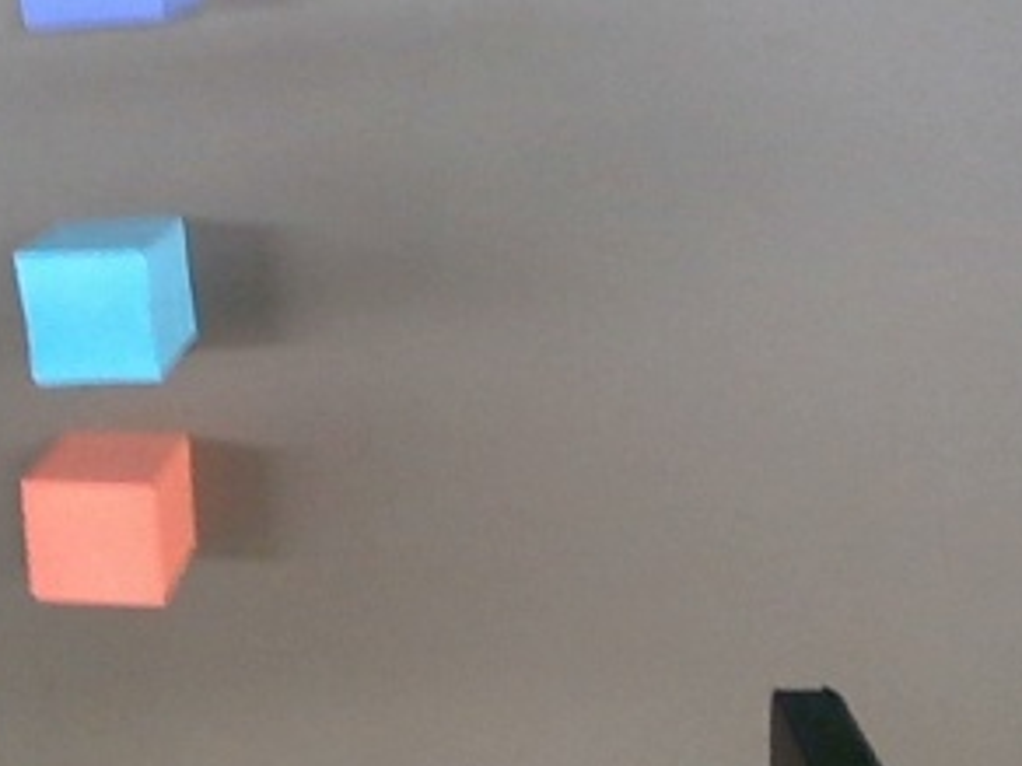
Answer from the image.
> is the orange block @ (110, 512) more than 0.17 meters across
Nope
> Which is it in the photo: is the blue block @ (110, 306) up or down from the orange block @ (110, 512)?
Up
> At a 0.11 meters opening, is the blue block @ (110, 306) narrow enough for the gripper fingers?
Yep
